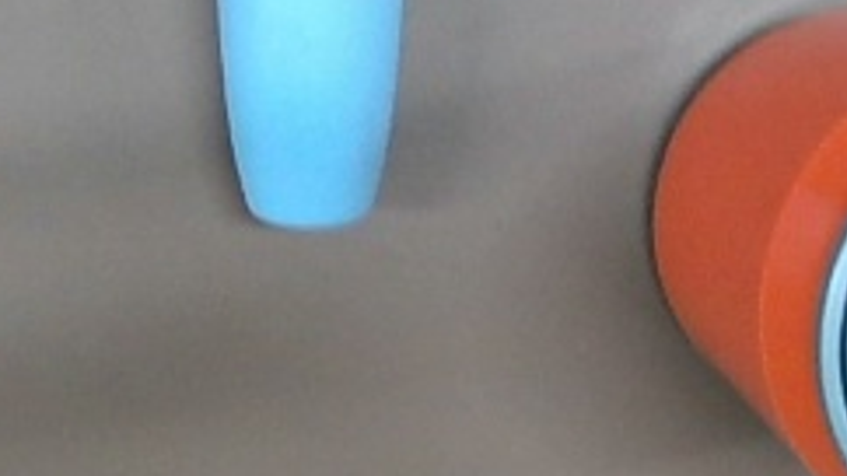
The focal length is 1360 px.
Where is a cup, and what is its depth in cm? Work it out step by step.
Pixel: (309, 15)
Opposite edges: (225, 91), (393, 91)
Apparent size = 393 − 225 = 168 px
Physical size ≈ 6.9 cm
Depth = focal length × physical size / apparent size = 1360 × 6.9 / 168 = 55.9 cm
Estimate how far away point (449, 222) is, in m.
0.607
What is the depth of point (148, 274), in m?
0.612
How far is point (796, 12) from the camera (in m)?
0.589
